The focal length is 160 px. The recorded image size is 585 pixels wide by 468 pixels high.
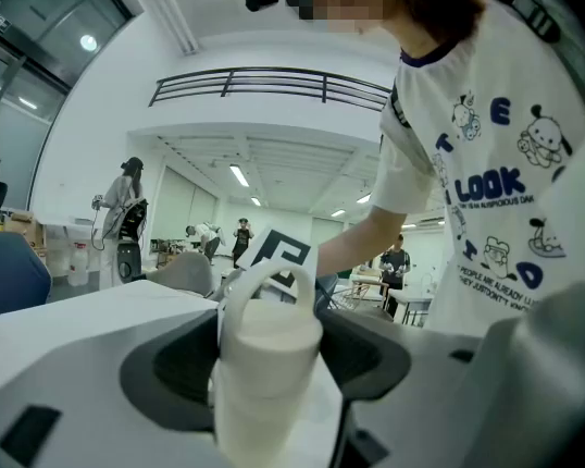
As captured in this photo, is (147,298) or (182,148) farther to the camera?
(182,148)

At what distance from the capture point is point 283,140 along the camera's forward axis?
2545 millimetres

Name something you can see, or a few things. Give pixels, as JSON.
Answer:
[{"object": "container", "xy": [260, 371]}]

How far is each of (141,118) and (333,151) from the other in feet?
11.227

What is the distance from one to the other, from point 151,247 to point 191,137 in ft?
8.478

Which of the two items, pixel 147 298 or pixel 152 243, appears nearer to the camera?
pixel 147 298

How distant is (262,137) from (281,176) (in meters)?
1.620

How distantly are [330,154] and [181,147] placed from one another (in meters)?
3.134

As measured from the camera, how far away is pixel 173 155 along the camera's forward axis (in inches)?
118.45

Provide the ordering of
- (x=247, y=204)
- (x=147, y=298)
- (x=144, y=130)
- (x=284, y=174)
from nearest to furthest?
(x=147, y=298) < (x=144, y=130) < (x=284, y=174) < (x=247, y=204)

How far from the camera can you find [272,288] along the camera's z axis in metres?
0.170

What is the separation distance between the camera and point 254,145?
8.979 feet

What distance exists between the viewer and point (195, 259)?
0.991 m

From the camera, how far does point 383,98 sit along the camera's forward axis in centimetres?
211.6

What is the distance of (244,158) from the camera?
2.937m

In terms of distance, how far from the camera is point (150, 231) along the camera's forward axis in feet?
8.984

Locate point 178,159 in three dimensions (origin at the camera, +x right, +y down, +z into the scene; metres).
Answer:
(-2.777, -1.871, 3.247)

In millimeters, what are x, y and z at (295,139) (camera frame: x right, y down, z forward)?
(74, -1563, 2498)
